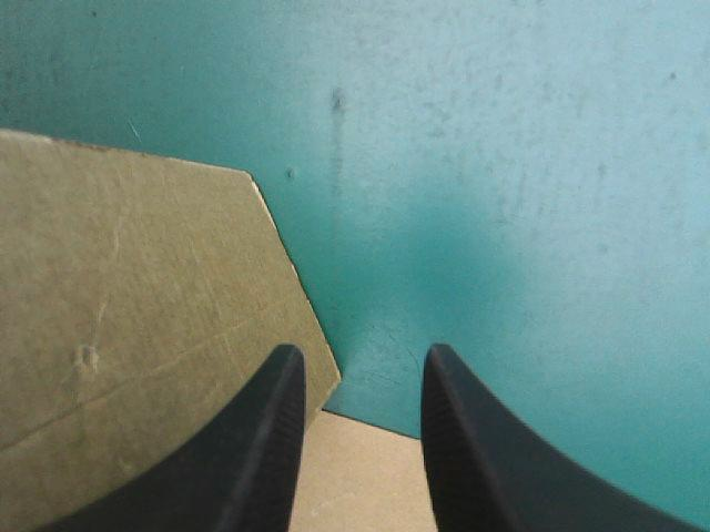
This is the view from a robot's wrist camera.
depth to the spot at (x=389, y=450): 243 mm
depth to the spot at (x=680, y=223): 217 mm
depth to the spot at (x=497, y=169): 227 mm
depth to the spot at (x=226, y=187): 212 mm
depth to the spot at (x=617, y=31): 215 mm
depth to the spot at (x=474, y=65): 225 mm
